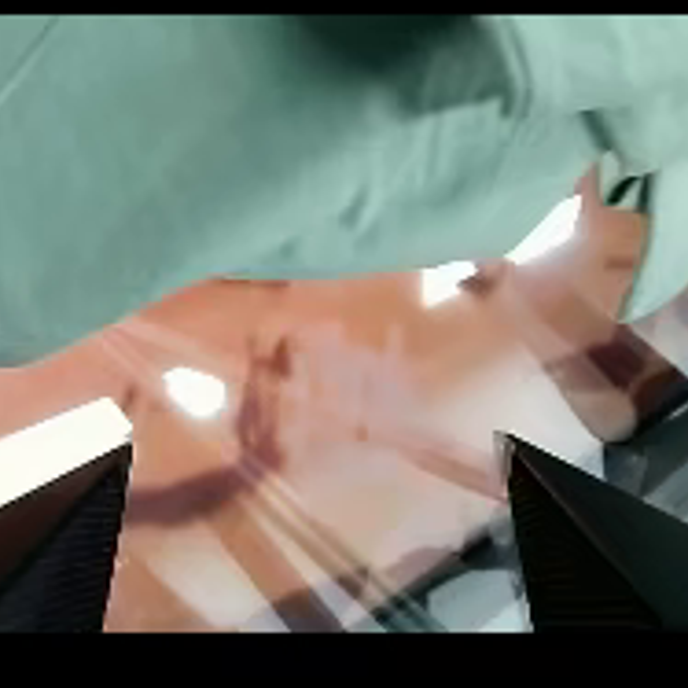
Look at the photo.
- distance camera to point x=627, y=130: 29.0 centimeters.
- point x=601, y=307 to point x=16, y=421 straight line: 26.0 centimeters.
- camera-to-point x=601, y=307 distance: 38.3 centimeters.
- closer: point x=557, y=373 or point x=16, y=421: Point x=16, y=421.
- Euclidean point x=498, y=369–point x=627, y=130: 10.4 centimeters.
